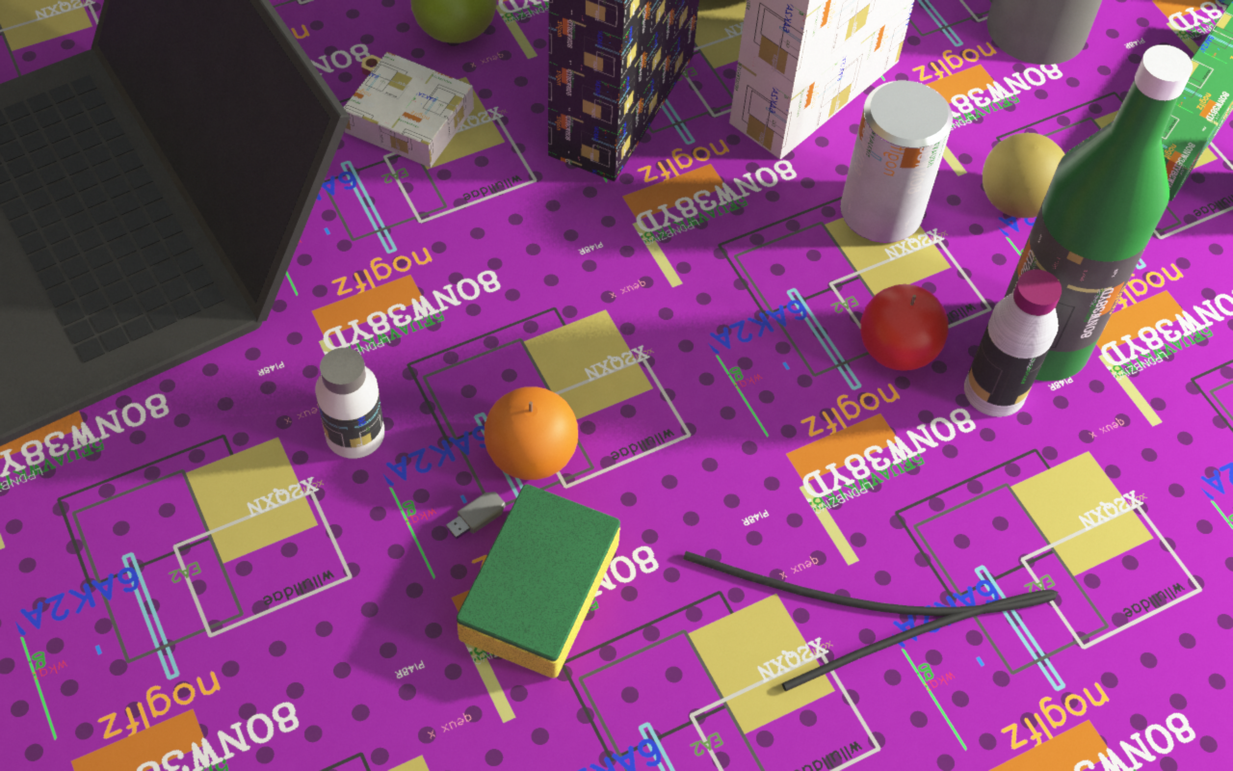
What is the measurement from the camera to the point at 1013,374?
3.812 ft

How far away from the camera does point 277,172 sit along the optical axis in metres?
1.166

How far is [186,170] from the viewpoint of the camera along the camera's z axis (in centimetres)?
126.6

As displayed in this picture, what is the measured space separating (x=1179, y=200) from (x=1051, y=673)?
0.445 m

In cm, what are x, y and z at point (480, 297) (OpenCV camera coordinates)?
(-10.5, -6.8, 125.1)

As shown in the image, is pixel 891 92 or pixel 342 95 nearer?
pixel 891 92

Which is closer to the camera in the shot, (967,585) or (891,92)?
(967,585)

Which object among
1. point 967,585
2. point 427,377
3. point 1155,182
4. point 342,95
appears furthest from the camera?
point 342,95

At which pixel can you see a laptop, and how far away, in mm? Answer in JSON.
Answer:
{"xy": [151, 198], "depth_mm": 1275}

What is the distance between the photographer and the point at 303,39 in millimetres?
1389

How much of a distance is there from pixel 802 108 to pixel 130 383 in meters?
0.562

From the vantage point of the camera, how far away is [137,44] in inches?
51.07

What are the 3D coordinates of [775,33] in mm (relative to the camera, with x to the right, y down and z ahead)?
(121, -267, 1238)

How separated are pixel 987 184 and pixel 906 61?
17.3 centimetres

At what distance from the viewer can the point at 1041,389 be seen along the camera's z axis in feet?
4.018

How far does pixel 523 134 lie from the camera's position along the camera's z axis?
1.341 meters

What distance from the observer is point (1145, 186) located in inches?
41.62

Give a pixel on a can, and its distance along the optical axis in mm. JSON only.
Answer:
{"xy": [895, 160], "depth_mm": 1208}

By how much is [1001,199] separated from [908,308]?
0.515 feet
